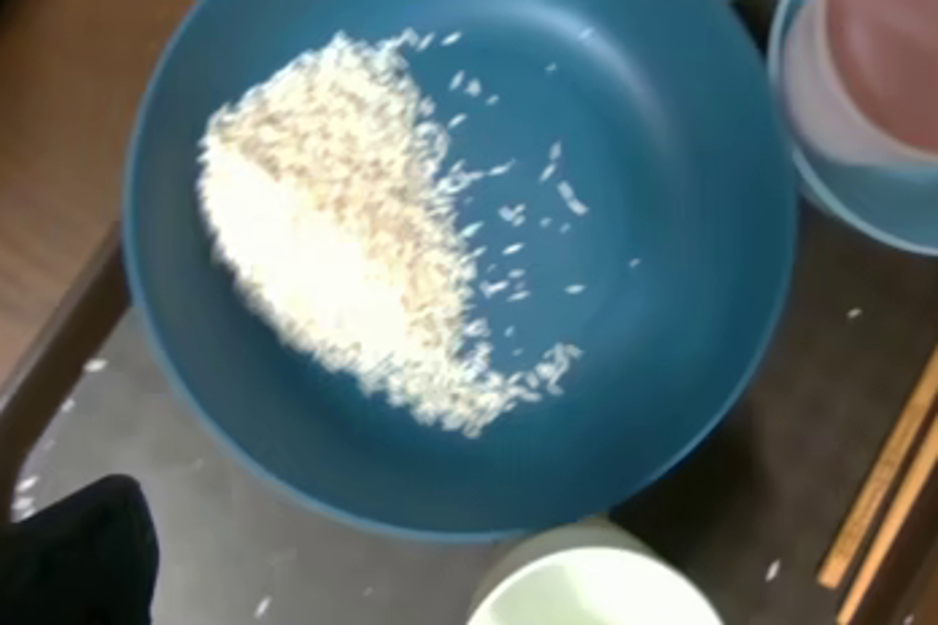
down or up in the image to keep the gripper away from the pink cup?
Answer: Down.
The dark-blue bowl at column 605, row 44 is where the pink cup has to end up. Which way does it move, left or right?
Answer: Left.
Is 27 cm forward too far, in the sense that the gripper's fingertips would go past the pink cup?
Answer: Yes.
